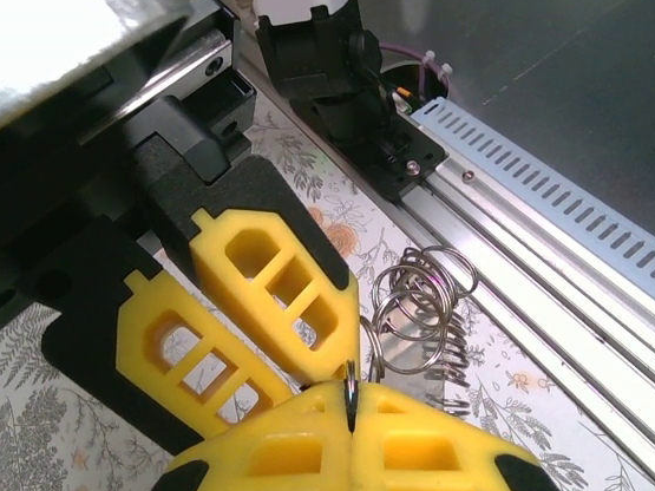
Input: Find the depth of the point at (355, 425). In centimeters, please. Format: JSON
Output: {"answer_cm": 7.3}
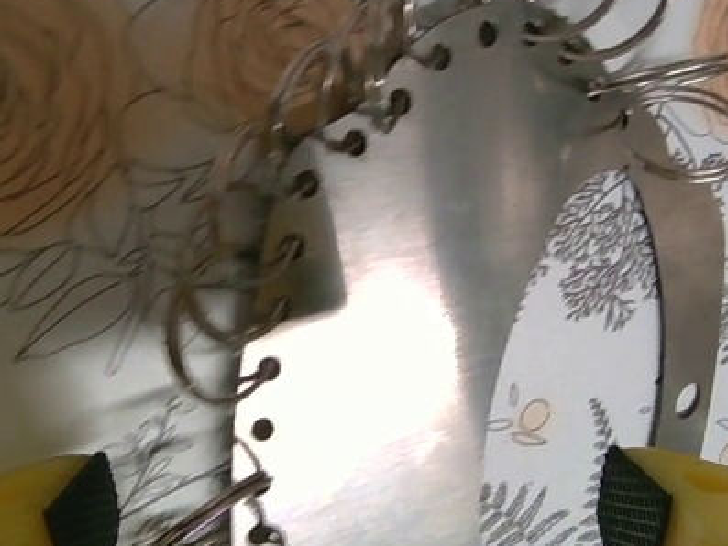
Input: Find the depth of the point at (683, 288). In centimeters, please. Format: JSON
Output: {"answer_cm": 15.8}
